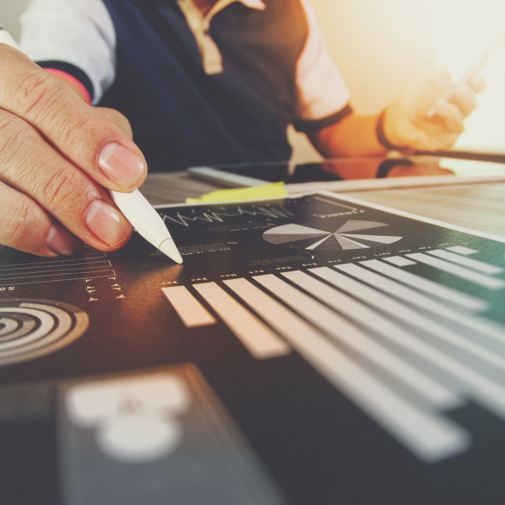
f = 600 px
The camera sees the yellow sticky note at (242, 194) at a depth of thirty-five centimetres.
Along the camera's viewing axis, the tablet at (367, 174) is forty-one centimetres out.
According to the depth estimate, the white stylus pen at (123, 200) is twenty-four centimetres from the camera.
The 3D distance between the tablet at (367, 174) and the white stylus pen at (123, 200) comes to twenty-two centimetres.
